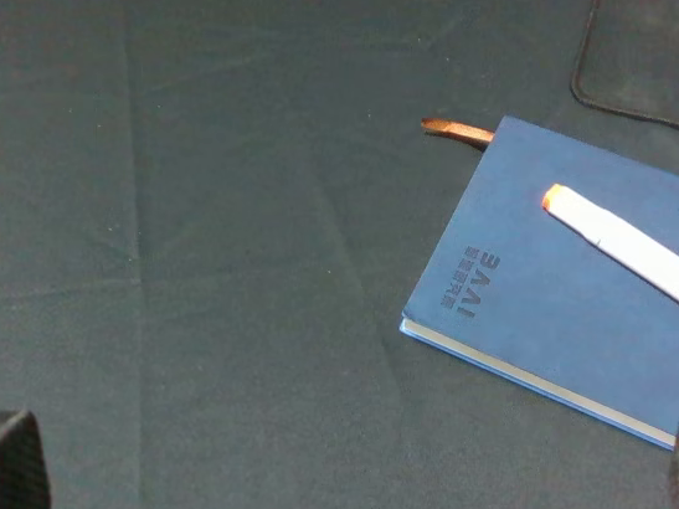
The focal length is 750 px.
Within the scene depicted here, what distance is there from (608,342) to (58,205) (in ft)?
1.005

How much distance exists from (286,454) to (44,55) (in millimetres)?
315

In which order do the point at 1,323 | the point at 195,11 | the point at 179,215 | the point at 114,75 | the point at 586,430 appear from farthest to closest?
the point at 195,11 → the point at 114,75 → the point at 179,215 → the point at 1,323 → the point at 586,430

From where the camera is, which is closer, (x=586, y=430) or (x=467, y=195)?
(x=586, y=430)

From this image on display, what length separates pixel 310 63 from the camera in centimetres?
49.6

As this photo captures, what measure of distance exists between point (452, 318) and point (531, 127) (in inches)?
5.49

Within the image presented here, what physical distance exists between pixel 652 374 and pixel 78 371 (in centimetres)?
28.0

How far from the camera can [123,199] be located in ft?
1.427

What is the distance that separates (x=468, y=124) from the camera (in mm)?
468

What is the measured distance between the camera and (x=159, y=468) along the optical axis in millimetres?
351

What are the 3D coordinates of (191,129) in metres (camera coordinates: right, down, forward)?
(-0.091, -0.077, 0.465)

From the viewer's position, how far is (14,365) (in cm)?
37.8

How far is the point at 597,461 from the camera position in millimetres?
119

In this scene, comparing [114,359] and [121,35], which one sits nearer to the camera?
[114,359]

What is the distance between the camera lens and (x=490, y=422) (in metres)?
0.365

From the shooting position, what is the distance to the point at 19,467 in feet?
0.321

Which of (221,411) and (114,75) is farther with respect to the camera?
(114,75)

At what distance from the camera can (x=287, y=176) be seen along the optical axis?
0.445 meters

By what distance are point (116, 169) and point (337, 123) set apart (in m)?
0.136

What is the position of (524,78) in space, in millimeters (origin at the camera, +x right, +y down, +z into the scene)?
(119, -113, 491)

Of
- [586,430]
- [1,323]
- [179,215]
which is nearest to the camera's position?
[586,430]

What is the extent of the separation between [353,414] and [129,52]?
28.8 centimetres

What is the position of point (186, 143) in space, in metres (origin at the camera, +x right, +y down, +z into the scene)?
(-0.093, -0.067, 0.458)
